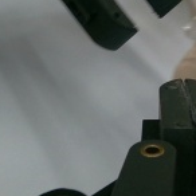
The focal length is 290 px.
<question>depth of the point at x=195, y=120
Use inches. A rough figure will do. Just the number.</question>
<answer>3</answer>
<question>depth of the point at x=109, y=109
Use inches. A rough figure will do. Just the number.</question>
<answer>9</answer>
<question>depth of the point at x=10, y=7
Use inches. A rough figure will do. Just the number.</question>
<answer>13</answer>
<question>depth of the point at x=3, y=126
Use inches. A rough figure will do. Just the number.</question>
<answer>10</answer>
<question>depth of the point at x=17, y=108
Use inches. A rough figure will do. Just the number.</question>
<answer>10</answer>
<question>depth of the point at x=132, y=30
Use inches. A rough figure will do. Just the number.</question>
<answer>5</answer>
